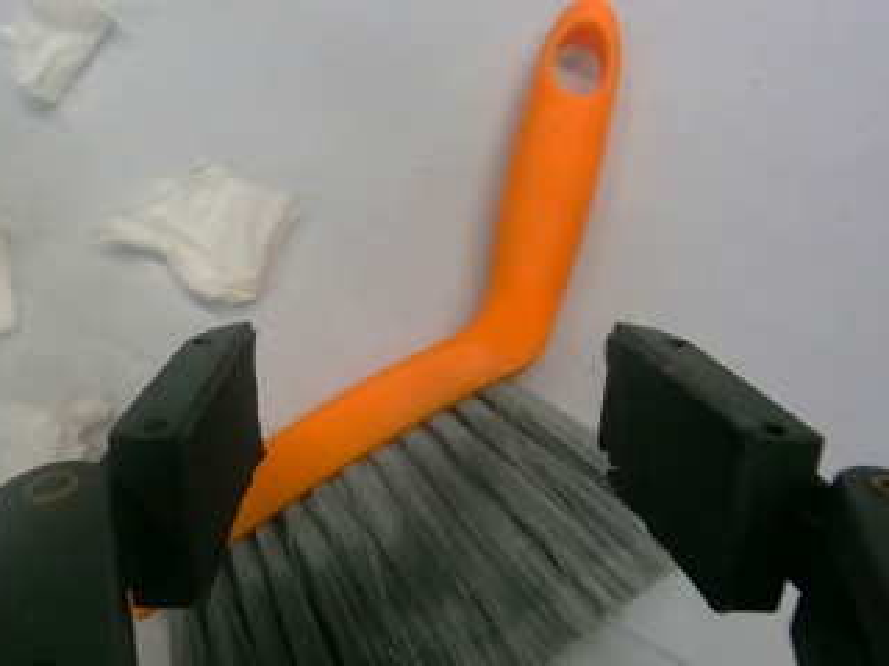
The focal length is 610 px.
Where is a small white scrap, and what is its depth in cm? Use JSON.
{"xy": [212, 223], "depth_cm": 17.2}
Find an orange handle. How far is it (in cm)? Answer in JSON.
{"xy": [493, 348], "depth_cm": 14.7}
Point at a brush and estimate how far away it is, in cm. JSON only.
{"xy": [440, 545], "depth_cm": 14.0}
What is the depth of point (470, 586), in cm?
13.8
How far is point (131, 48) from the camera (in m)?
0.19
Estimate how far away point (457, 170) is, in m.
0.18
